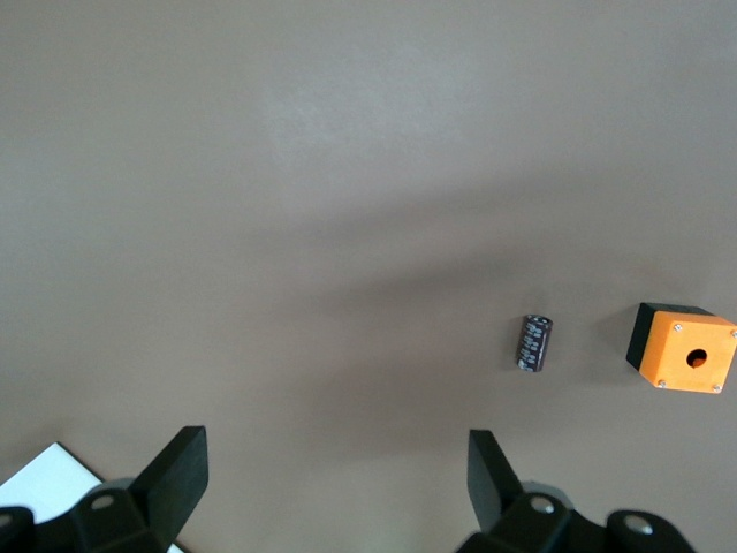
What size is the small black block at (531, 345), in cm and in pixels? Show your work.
Real span: about 6.6 cm
Edges: (526, 370), (539, 316)
Span in pixels = sqrt((539 - 526)^2 + (370 - 316)^2) = 56 px
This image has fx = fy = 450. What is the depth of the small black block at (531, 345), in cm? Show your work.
Depth = focal length * real span / span in pixels = 450 * 6.6 / 56 = 53.0 cm
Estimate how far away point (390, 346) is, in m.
0.55
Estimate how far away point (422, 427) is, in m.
0.58
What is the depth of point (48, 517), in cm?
57.3
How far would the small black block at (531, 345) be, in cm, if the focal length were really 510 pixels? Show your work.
Depth = focal length * real span / span in pixels = 510 * 6.6 / 56 = 60.1 cm
